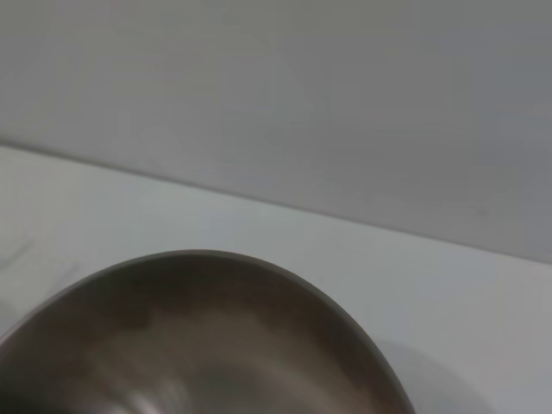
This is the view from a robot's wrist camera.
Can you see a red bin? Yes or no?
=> no
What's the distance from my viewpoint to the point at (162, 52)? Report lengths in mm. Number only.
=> 401
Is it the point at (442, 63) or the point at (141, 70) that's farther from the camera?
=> point at (141, 70)
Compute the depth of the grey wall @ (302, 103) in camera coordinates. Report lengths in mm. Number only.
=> 381
